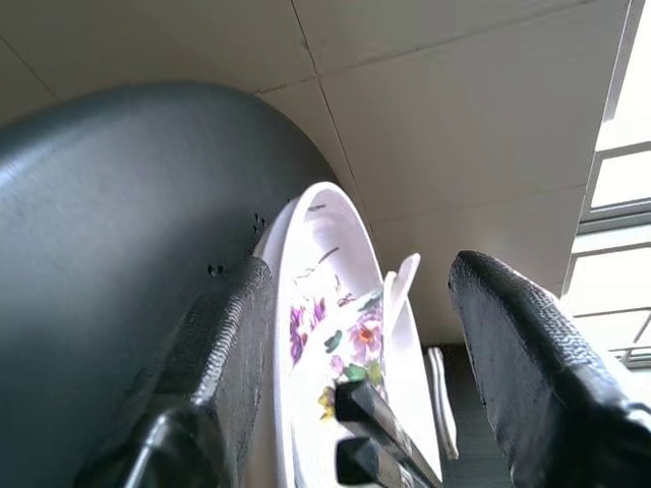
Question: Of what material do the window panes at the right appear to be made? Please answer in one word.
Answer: Glass

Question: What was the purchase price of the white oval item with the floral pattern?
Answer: The photo cannot show that.

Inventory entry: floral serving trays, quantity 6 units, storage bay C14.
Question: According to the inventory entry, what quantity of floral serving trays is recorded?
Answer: 6 units

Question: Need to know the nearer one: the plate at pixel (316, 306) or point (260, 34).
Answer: the plate at pixel (316, 306)

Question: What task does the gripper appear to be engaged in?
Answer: Handling items in a container

